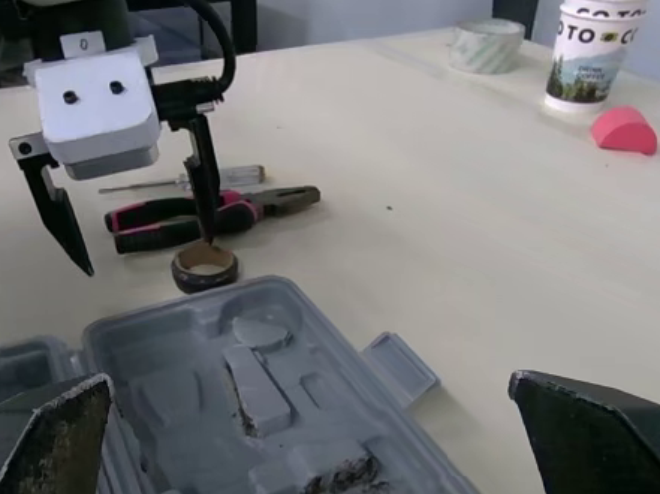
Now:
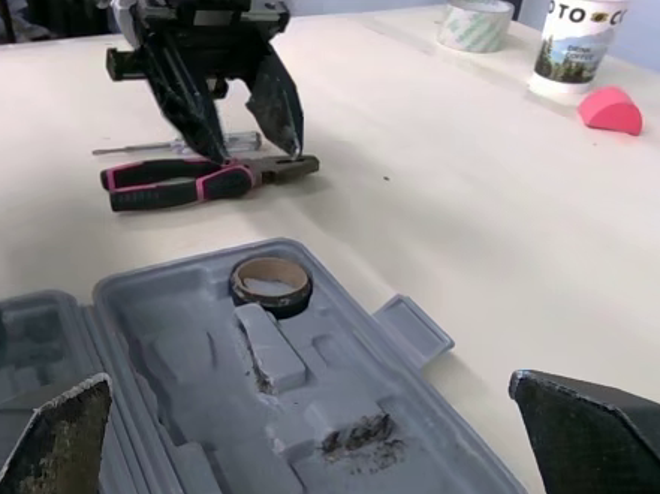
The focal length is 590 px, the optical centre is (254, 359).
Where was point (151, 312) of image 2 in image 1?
[144, 353]
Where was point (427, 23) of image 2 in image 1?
[437, 46]
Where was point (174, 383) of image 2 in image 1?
[161, 427]
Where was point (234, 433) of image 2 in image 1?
[218, 478]
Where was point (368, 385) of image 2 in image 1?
[357, 426]
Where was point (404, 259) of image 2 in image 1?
[402, 292]
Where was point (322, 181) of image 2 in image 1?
[323, 213]
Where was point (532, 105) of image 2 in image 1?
[541, 126]
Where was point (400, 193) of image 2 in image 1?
[401, 223]
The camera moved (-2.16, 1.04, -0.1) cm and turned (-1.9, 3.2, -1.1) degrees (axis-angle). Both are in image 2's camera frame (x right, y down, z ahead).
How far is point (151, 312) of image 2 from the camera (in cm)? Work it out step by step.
In image 1: (144, 353)
Lens distortion: small
With the camera's turn undone = (144, 353) rotated by (1.9, -3.2, 1.1) degrees = (110, 331)
Disparity in x = 110 - 151 = -41 px
Pixels from centre = 110 - 254 = -144 px
Depth = (focal length * move right - pixels from centre * move ahead) / disparity = (590 * (-2.16) - (-144) * (-0.1)) / (-41) = (-1274.4 - 14.4) / (-41) = -1288.8 / (-41) = 31.4 cm
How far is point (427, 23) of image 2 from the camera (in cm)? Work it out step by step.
In image 1: (437, 46)
Lens distortion: small
With the camera's turn undone = (437, 46) rotated by (1.9, -3.2, 1.1) degrees = (411, 29)
Disparity in x = 411 - 427 = -16 px
Pixels from centre = 411 - 254 = 157 px
Depth = (focal length * move right - pixels from centre * move ahead) / disparity = (590 * (-2.16) - 157 * (-0.1)) / (-16) = (-1274.4 - (-15.7)) / (-16) = -1258.7 / (-16) = 78.7 cm
